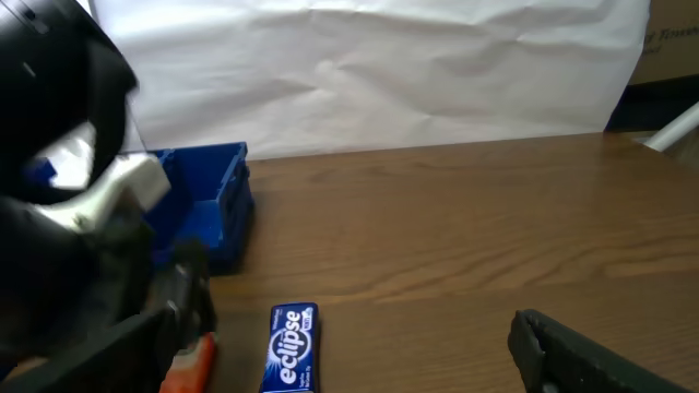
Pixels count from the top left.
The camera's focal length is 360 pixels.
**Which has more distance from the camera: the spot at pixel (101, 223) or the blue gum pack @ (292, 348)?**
the blue gum pack @ (292, 348)

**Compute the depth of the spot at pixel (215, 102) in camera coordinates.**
22in

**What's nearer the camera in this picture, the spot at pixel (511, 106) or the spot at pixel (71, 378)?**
the spot at pixel (71, 378)

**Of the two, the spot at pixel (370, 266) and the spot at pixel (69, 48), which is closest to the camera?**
the spot at pixel (69, 48)

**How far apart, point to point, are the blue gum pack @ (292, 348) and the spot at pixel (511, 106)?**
22in

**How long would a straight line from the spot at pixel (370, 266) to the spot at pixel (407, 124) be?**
13in

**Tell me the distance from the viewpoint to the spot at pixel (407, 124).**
24in

